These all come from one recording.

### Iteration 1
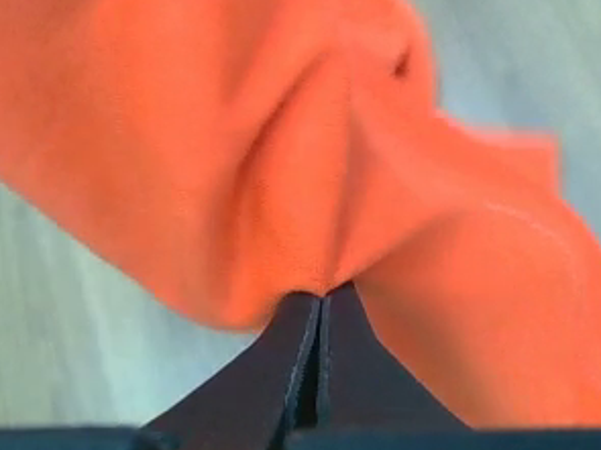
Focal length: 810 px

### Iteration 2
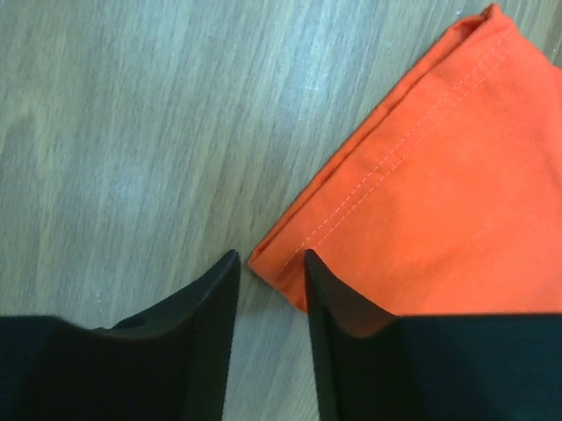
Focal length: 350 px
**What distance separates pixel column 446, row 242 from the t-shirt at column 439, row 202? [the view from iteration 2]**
Just about 20 mm.

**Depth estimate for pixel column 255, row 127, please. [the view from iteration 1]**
Its depth is about 144 mm.

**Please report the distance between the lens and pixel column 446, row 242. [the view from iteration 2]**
That's 165 mm.

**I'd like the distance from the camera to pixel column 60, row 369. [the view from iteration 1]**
That's 432 mm.

